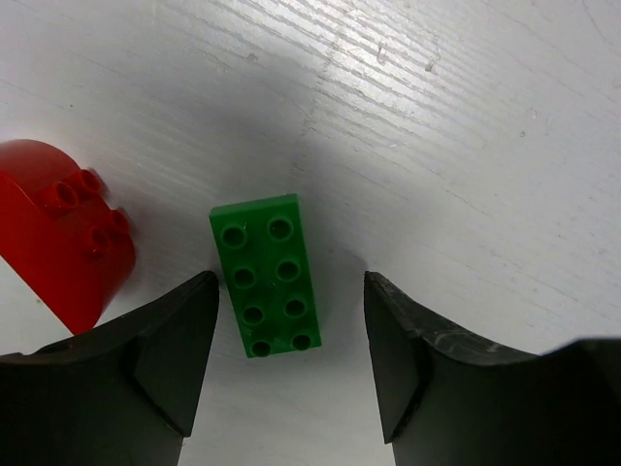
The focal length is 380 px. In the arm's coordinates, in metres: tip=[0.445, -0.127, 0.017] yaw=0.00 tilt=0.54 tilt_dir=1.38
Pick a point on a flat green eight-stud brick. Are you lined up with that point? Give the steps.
Flat green eight-stud brick: pixel (267, 275)
Going straight down, the gripper lands at: (289, 279)
Offset right in the picture ≈ -0.009 m
Offset up in the picture ≈ 0.006 m
Picture right, in the arm's axes = (cos(yaw), sin(yaw)) = (cos(0.00), sin(0.00)) = (1.000, 0.000)
Picture up, in the arm's axes = (-sin(yaw), cos(yaw)) = (0.000, 1.000)
Move = offset right · picture right + offset up · picture up = -0.009 · (1.000, 0.000) + 0.006 · (0.000, 1.000) = (-0.009, 0.006) m
New position = tip + move = (0.445, -0.127) + (-0.009, 0.006) = (0.436, -0.121) m
Length of the move = √((-0.009)² + 0.006²) = 0.011 m
Lined up (within 0.02 m)? 0.011 < 0.02, so yes
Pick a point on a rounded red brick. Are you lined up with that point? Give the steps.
Rounded red brick: pixel (63, 233)
Going straight down, the gripper lands at: (289, 279)
Offset right in the picture ≈ -0.068 m
Offset up in the picture ≈ 0.030 m
Picture right, in the arm's axes = (cos(yaw), sin(yaw)) = (cos(0.00), sin(0.00)) = (1.000, 0.000)
Picture up, in the arm's axes = (-sin(yaw), cos(yaw)) = (0.000, 1.000)
Move = offset right · picture right + offset up · picture up = -0.068 · (1.000, 0.000) + 0.030 · (0.000, 1.000) = (-0.068, 0.030) m
New position = tip + move = (0.445, -0.127) + (-0.068, 0.030) = (0.377, -0.097) m
Length of the move = √((-0.068)² + 0.030²) = 0.074 m
Lined up (within 0.02 m)? 0.074 ≥ 0.02, so no
